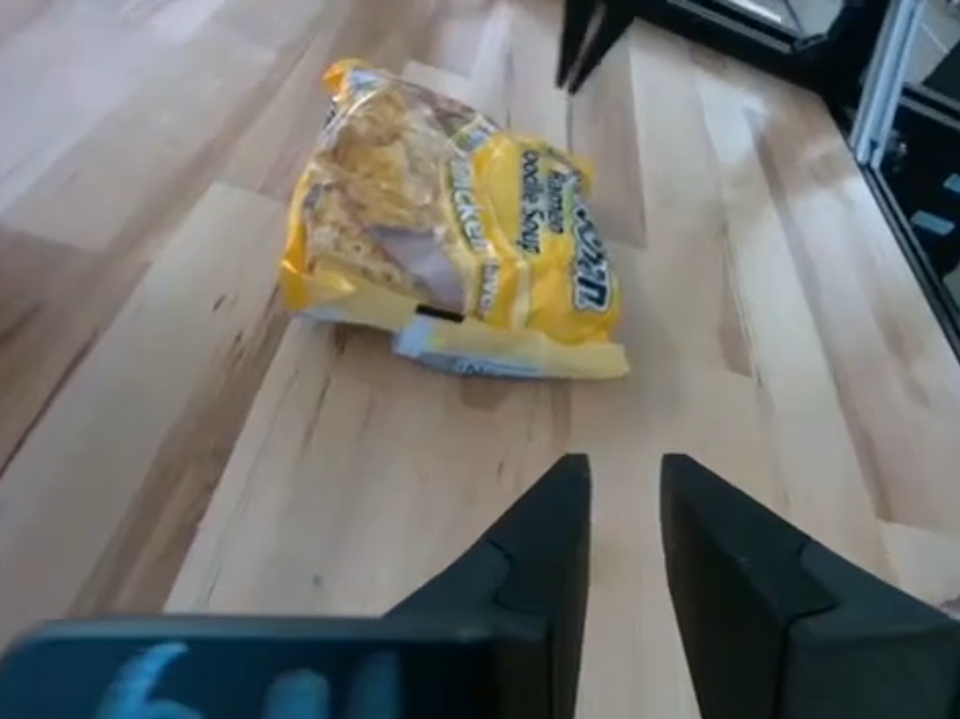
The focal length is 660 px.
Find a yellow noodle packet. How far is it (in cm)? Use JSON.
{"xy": [451, 225], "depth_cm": 20.3}
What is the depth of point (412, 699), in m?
0.036
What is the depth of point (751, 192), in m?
0.394
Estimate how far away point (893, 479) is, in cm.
26.9
